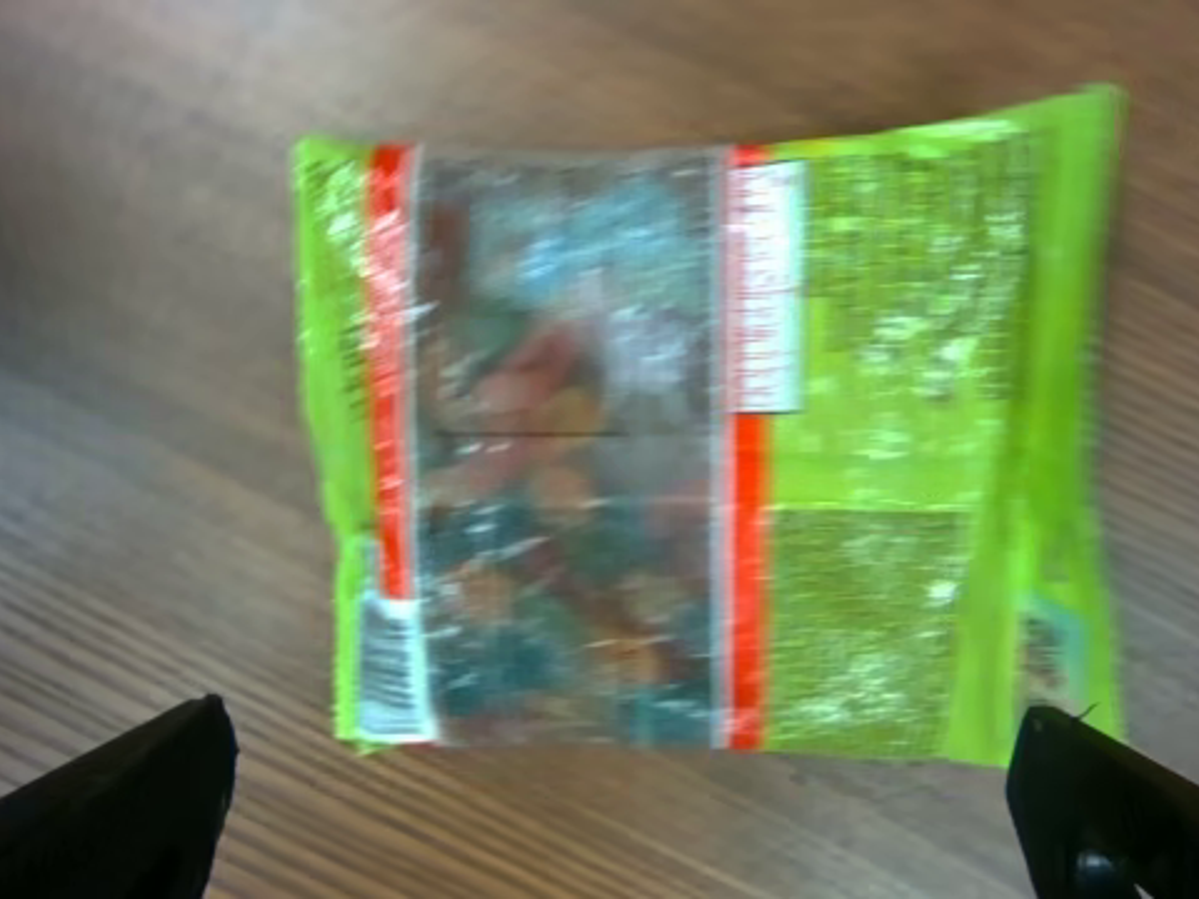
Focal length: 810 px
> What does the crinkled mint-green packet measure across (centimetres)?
16.6
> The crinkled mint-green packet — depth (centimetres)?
16.5
